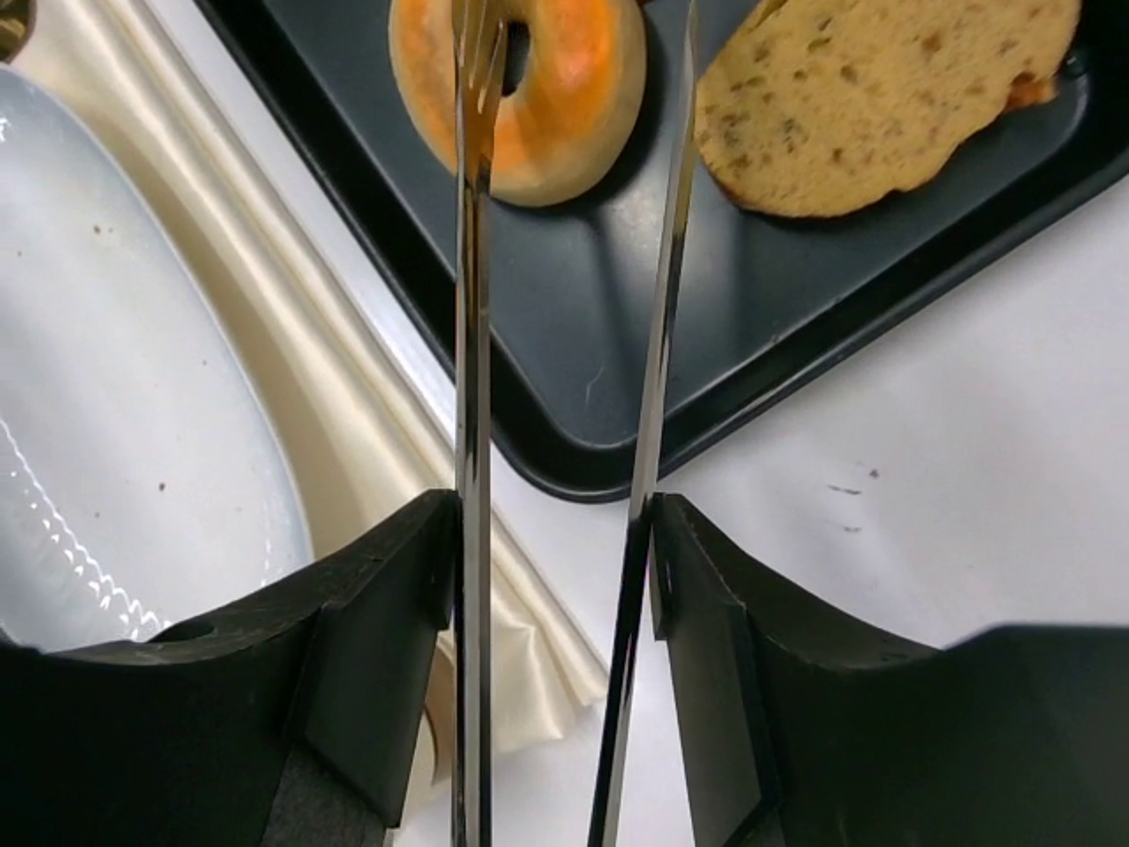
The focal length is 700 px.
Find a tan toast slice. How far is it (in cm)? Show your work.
Position in the image: (882, 89)
Edge pixels: (697, 109), (1013, 109)
Apparent span = 1013 - 697 = 316 px
Real span: about 9.2 cm
Distance = focal length * real span / apparent span = 700 * 9.2 / 316 = 20.4 cm
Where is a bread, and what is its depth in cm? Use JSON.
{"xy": [521, 89], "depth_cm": 22.1}
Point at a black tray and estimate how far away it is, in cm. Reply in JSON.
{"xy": [583, 336], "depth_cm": 26.4}
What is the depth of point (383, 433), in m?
0.280
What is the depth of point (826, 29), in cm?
20.7
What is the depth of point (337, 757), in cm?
8.3
